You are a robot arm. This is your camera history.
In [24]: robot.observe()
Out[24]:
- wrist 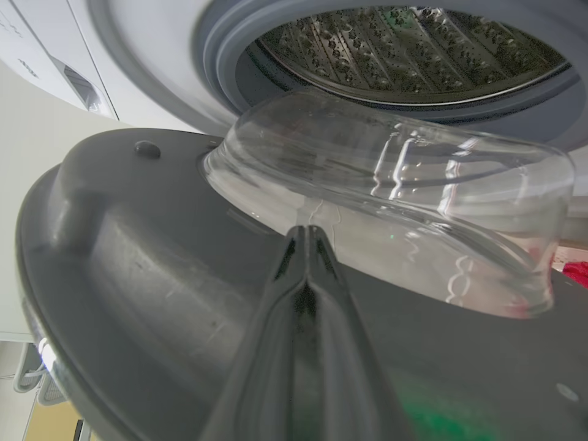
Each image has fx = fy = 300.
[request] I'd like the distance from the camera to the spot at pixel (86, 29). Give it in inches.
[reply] Approx. 8.0 in
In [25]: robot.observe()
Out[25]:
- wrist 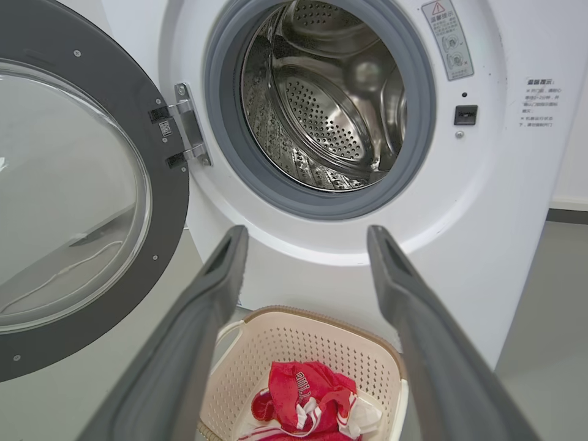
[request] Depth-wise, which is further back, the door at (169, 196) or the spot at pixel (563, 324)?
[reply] The spot at pixel (563, 324)
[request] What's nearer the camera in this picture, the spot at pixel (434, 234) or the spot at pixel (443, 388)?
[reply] The spot at pixel (443, 388)
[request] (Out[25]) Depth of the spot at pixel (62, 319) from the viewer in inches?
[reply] Approx. 17.7 in
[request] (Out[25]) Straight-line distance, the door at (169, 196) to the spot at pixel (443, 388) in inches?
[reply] Approx. 20.2 in
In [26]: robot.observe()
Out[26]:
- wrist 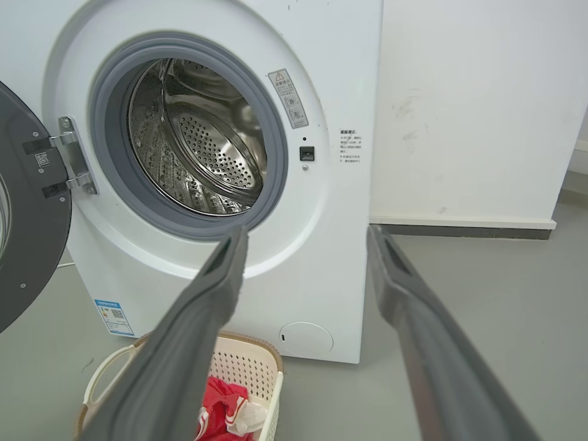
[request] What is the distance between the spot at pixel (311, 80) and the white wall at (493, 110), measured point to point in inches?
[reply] Approx. 30.8 in
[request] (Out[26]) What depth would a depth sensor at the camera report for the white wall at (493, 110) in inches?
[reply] Approx. 35.2 in
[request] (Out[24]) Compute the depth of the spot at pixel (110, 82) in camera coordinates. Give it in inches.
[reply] Approx. 11.3 in
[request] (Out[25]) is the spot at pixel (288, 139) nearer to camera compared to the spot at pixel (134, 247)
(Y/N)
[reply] N
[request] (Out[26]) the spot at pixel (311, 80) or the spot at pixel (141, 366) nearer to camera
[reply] The spot at pixel (141, 366)
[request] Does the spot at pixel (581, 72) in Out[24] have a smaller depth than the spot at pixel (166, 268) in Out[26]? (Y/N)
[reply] Y
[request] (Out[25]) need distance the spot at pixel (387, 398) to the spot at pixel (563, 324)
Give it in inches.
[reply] Approx. 17.3 in
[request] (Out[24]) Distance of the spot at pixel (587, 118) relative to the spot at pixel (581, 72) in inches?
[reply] Approx. 2.5 in
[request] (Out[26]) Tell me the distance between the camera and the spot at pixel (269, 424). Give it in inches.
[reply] Approx. 16.9 in
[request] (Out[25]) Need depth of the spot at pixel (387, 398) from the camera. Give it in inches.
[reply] Approx. 19.6 in
